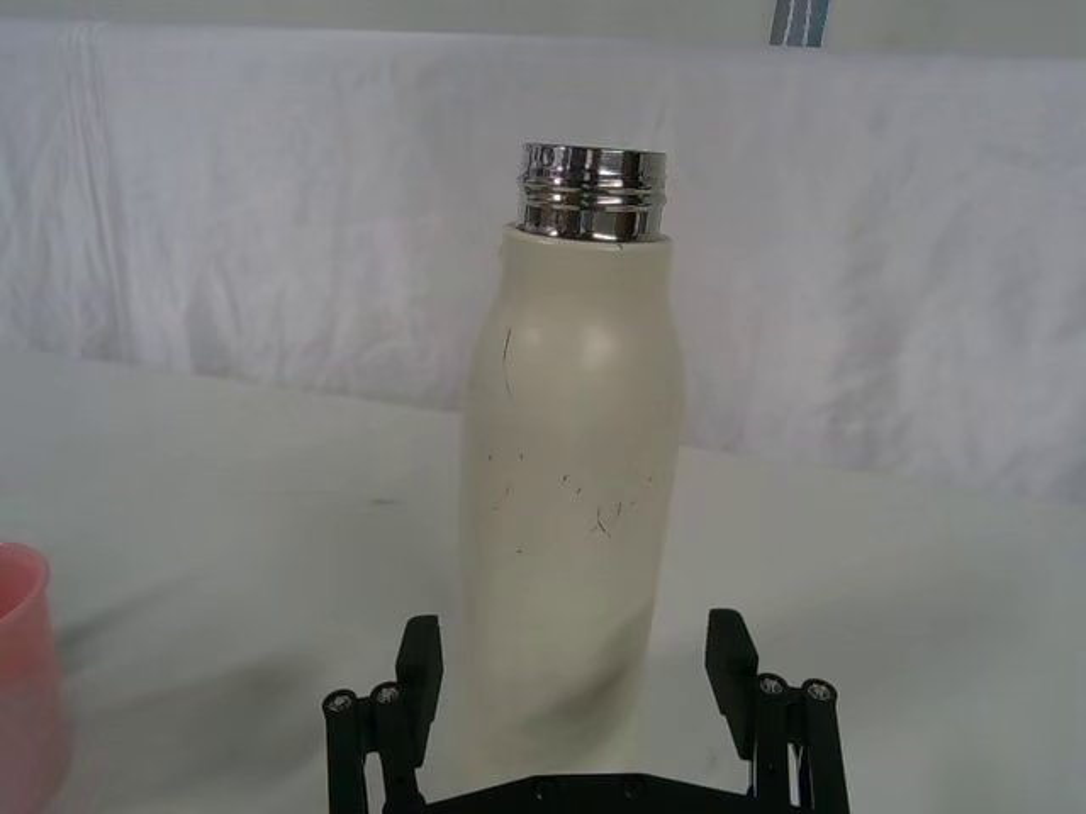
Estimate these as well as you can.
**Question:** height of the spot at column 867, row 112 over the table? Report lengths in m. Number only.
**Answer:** 0.263

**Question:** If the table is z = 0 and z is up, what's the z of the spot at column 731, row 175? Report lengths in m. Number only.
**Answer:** 0.212

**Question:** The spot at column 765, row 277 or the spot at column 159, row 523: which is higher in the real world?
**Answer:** spot at column 765, row 277

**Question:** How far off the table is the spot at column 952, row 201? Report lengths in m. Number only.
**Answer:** 0.205

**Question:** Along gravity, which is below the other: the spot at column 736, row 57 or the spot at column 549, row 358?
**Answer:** spot at column 549, row 358

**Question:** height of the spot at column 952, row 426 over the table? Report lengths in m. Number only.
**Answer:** 0.025

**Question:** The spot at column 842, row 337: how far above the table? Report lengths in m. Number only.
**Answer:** 0.092

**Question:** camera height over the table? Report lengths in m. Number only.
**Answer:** 0.229

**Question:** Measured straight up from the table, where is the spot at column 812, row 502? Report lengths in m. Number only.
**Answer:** 0.000

